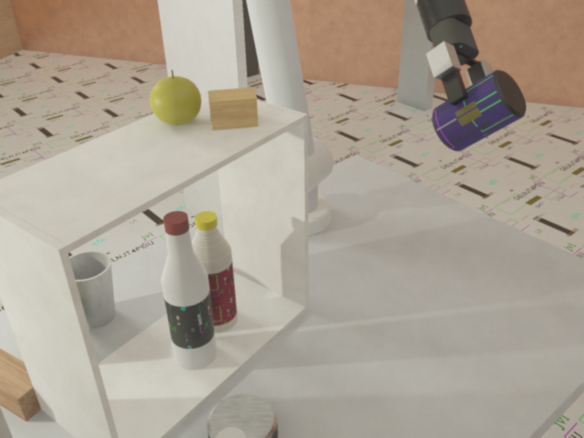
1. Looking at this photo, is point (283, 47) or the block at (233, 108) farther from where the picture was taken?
Point (283, 47)
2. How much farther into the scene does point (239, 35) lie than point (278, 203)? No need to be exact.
0.91 m
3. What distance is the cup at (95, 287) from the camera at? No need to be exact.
0.87 m
